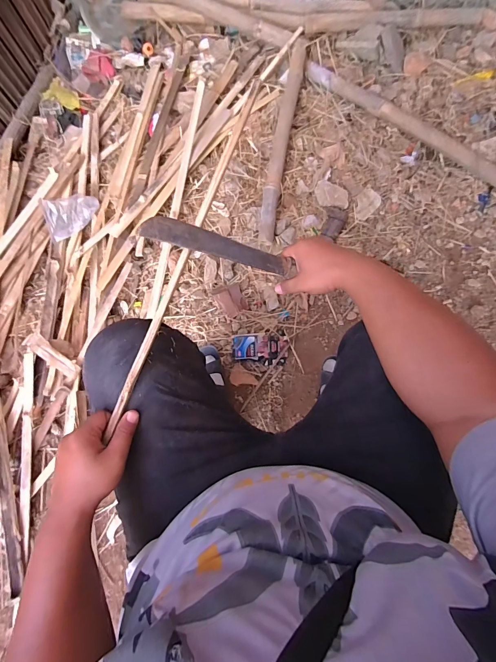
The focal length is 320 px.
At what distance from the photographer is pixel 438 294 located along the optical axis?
0.887m

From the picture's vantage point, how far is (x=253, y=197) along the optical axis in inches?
38.02

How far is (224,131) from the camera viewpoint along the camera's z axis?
39.55 inches

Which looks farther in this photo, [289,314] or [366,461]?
[289,314]

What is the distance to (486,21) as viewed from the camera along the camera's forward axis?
105.7cm

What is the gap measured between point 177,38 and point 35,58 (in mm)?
479

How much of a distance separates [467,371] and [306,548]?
0.233 meters

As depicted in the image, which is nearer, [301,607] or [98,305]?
[301,607]

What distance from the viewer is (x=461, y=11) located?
3.395ft

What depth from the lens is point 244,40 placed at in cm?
109.8

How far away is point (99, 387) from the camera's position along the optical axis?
0.443 metres

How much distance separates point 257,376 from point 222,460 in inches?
16.33

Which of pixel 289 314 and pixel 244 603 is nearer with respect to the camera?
pixel 244 603

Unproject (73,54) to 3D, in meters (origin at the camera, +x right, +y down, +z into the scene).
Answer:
(-0.595, -0.939, 1.104)

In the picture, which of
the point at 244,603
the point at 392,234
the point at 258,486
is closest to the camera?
the point at 244,603

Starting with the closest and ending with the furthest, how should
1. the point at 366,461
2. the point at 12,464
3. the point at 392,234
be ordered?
the point at 366,461
the point at 12,464
the point at 392,234

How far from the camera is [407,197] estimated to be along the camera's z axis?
92.8 cm

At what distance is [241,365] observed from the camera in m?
0.867

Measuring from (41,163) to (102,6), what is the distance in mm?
597

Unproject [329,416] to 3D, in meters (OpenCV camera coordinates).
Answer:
(0.116, 0.122, 0.463)

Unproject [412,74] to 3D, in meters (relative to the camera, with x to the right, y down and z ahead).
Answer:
(0.517, -0.806, 1.018)

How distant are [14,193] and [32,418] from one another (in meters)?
0.664

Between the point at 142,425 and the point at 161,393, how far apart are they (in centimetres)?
4.6
